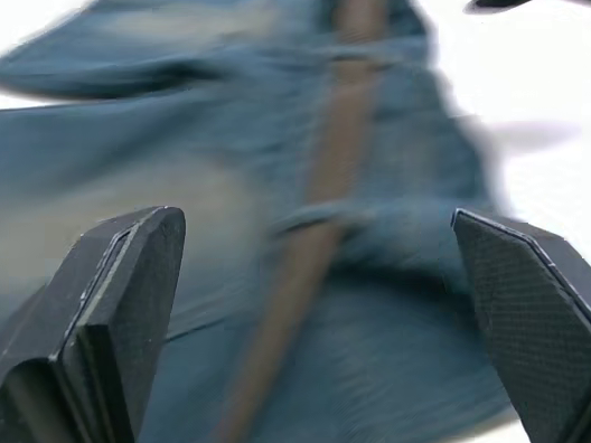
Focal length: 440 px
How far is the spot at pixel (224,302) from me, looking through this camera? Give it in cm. 21.2 centimeters, roughly.
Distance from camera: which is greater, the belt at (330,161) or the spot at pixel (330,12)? the spot at pixel (330,12)
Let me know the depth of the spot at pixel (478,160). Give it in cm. About 30.6 centimeters.
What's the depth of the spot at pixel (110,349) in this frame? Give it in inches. Roughly 2.4 inches.
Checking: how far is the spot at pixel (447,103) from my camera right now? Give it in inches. About 14.5 inches from the camera.
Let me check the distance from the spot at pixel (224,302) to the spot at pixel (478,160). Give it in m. The distance is about 0.203 meters.
